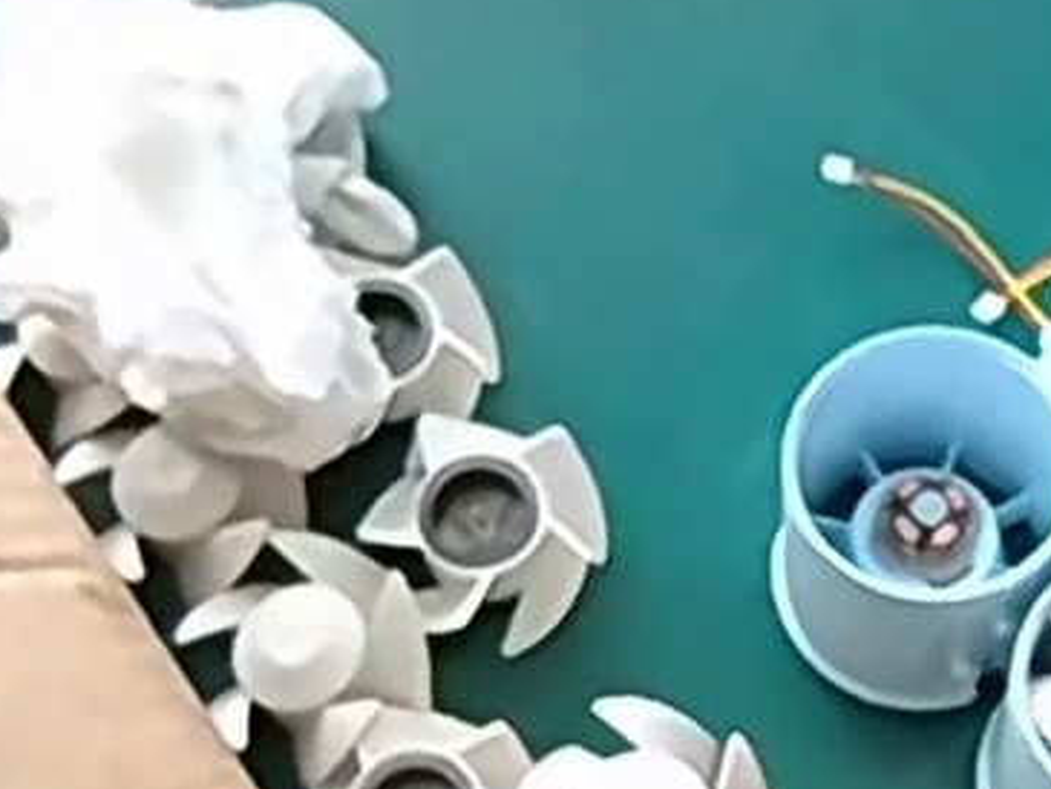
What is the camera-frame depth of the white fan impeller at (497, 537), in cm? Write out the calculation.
Edge pixels: (355, 532), (609, 532)
Physical size across the line of sight ≈ 4.8 cm
Size in the image = 609 - 355 = 254 px
Focal length ≈ 2080 px
Distance from the camera = focal length × physical size / size in the image = 2080 × 4.8 / 254 = 39.3 cm
